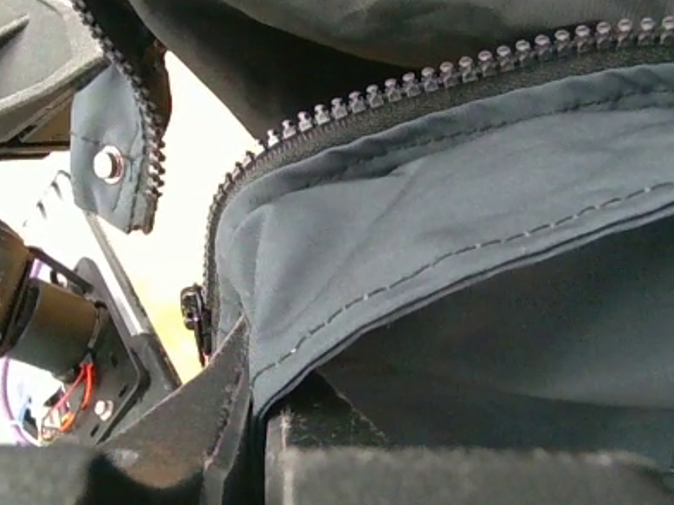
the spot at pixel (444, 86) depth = 128 mm.
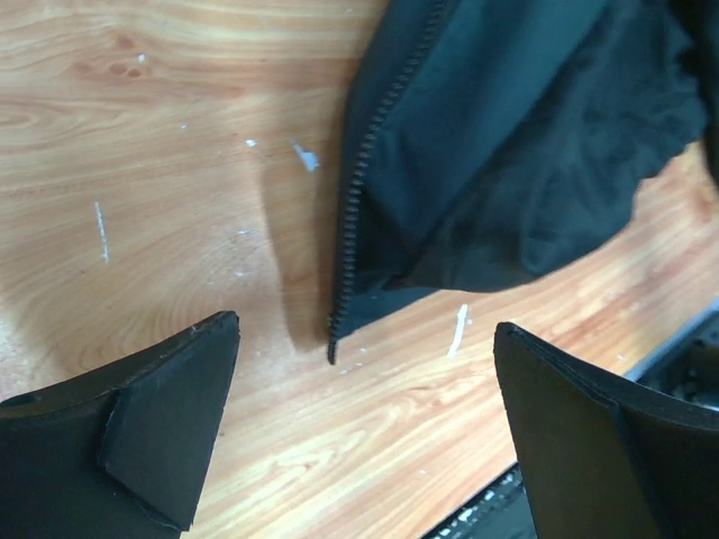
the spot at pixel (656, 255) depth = 412 mm.
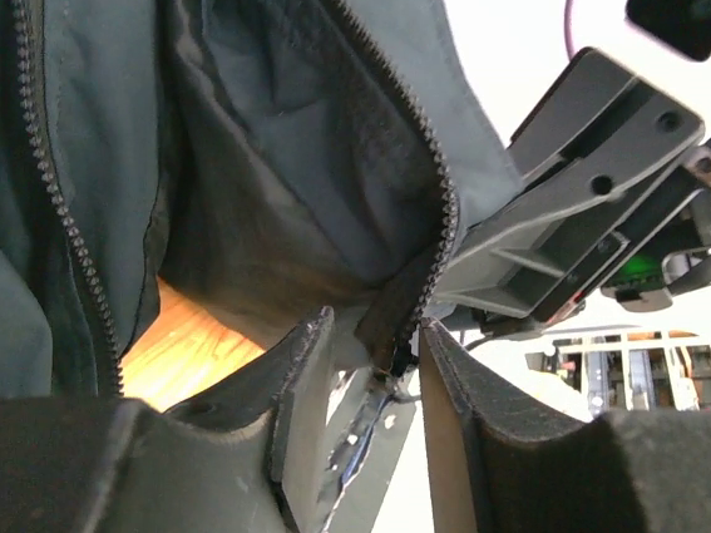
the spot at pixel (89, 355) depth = 181 mm.
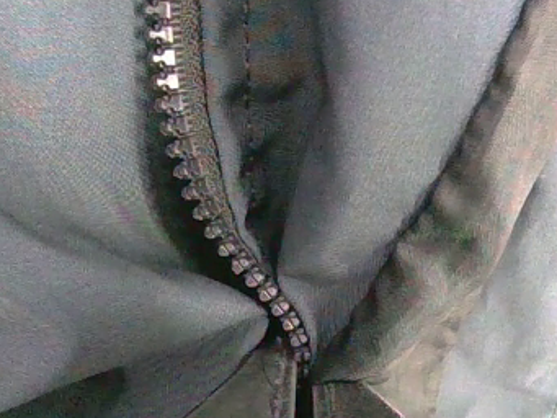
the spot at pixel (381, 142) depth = 114 mm.
